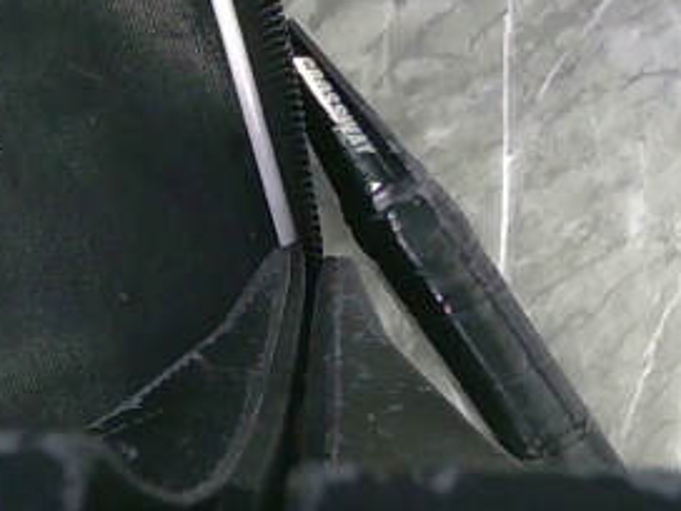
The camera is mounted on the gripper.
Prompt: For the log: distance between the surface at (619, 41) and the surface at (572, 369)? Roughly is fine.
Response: They're about 0.11 m apart.

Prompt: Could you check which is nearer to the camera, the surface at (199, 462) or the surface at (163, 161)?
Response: The surface at (199, 462) is nearer the lens.

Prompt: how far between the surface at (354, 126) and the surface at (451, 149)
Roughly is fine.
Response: roughly 0.06 m

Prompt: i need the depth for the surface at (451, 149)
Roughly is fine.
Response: Its depth is about 0.29 m.

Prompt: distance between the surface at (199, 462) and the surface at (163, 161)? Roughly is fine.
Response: I'd say 0.14 m.

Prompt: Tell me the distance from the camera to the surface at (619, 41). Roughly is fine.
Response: The depth is 0.31 m.

